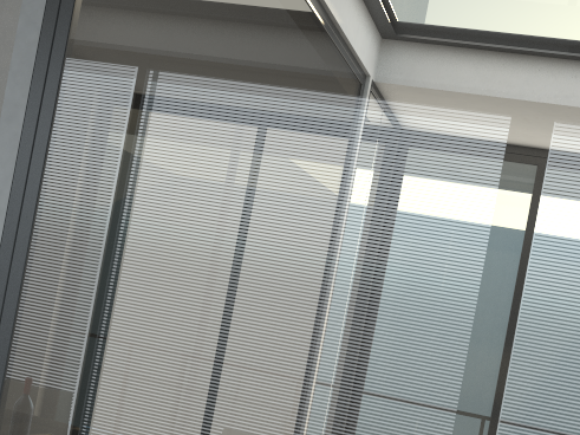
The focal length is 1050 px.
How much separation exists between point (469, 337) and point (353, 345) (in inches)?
7.7

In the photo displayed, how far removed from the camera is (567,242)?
1.75 metres

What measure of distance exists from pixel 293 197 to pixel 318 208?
0.16 ft

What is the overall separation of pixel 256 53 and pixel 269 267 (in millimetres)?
387

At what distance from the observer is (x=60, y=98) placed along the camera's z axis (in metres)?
1.98

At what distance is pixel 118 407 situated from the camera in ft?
6.19

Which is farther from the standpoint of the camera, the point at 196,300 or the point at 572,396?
the point at 196,300

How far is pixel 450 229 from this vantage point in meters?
1.79

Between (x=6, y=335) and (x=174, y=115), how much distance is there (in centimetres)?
52

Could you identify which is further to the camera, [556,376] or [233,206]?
[233,206]

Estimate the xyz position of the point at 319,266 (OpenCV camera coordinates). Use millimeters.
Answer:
(51, 86, 1833)

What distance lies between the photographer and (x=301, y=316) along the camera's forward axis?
1.83 m

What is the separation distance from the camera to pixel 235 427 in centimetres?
183

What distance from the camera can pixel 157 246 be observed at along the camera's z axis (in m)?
1.91

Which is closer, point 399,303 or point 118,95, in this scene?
point 399,303

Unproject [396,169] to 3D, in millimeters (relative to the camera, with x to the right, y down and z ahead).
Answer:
(182, -81, 1824)

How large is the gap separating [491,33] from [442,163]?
233 millimetres

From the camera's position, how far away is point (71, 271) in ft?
6.36

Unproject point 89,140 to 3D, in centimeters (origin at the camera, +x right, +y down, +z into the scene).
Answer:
(-38, -15, 196)

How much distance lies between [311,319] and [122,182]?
0.44m

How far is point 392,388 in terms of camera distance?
1.78m
